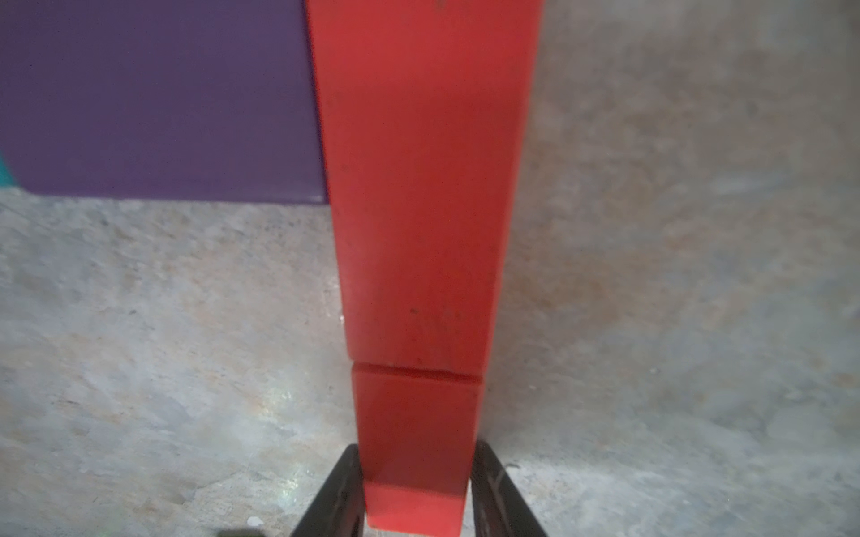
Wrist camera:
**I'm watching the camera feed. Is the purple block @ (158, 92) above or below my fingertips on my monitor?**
The purple block @ (158, 92) appears above the fingertips in the image.

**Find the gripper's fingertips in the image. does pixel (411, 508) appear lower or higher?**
Pixel (411, 508) is lower in the image.

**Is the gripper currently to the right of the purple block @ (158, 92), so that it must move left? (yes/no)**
Yes

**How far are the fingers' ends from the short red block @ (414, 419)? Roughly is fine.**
Something like 3 centimeters.

